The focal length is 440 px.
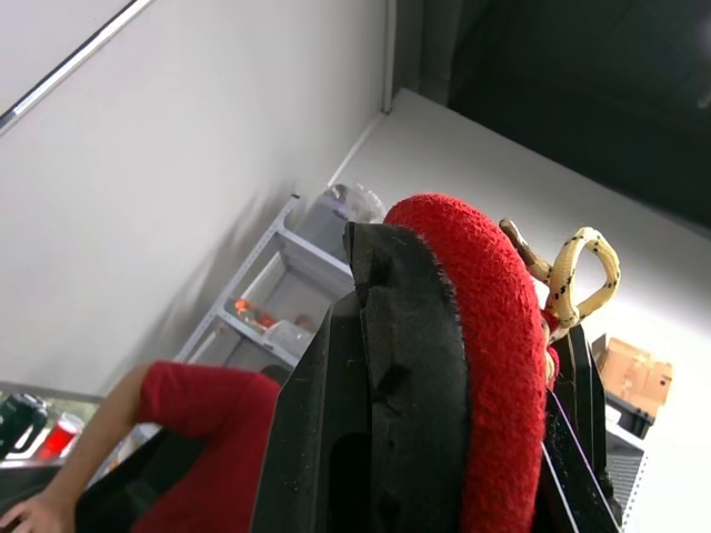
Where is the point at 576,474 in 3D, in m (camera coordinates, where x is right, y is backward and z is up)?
(0.031, -0.062, -0.030)

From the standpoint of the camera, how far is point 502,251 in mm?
63

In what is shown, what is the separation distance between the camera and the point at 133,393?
0.839 meters

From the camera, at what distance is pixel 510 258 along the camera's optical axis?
0.063 metres

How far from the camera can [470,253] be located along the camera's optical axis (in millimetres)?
63

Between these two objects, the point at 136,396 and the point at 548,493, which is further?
the point at 136,396

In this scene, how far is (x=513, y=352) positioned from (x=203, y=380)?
87.2 centimetres

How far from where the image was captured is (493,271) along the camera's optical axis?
61mm

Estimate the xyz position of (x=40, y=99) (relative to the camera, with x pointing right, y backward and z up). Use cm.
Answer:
(-61.2, -82.4, 32.7)

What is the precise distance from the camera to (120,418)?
32.32 inches

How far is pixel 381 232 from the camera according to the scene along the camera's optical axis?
2.98 inches

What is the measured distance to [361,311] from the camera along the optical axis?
7.3 cm

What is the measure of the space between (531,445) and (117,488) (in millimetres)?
987

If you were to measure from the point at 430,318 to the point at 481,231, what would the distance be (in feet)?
0.053

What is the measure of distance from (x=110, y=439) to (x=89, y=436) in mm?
37

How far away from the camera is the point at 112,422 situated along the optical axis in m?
0.815

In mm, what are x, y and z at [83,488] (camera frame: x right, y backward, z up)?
(-499, -780, -401)
